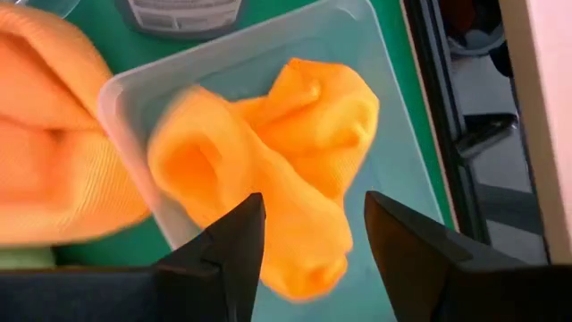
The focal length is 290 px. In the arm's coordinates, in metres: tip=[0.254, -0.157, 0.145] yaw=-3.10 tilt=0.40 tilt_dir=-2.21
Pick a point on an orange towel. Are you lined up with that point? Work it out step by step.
Orange towel: pixel (278, 170)
Going straight down, the gripper lands at: (275, 187)
Offset right in the picture: about 0.001 m
Offset up in the picture: about 0.010 m
Picture right, in the arm's axes = (cos(yaw), sin(yaw)) = (cos(-3.10), sin(-3.10)) = (-0.999, -0.042)
Picture up, in the arm's axes = (-sin(yaw), cos(yaw)) = (0.042, -0.999)
Move = offset right * picture right + offset up * picture up = 0.001 * (-0.999, -0.042) + 0.010 * (0.042, -0.999) = (-0.001, -0.010) m
New position = tip + move = (0.254, -0.157) + (-0.001, -0.010) = (0.253, -0.167) m
Length of the move = sqrt((-0.001)^2 + (-0.010)^2) = 0.010 m
Lined up (within 0.02 m)? 0.010 < 0.02, so yes
